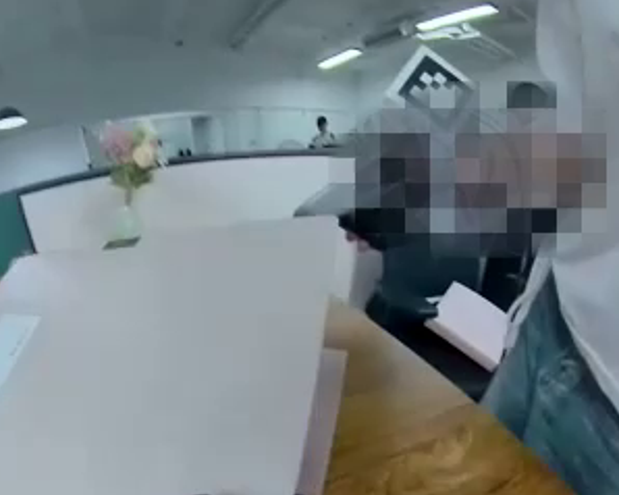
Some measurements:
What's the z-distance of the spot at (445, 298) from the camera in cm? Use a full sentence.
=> The picture puts the spot at (445, 298) at a depth of 102.6 centimeters.
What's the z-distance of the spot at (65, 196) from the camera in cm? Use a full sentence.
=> The picture puts the spot at (65, 196) at a depth of 71.7 centimeters.
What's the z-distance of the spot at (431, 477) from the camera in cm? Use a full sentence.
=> The picture puts the spot at (431, 477) at a depth of 19.4 centimeters.
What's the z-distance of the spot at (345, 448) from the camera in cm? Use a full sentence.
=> The picture puts the spot at (345, 448) at a depth of 22.0 centimeters.
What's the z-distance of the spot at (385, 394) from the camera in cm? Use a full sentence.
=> The picture puts the spot at (385, 394) at a depth of 28.8 centimeters.
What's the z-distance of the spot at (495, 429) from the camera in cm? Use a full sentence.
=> The picture puts the spot at (495, 429) at a depth of 24.4 centimeters.
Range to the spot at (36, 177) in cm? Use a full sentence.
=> The spot at (36, 177) has a depth from the camera of 465.7 centimeters.
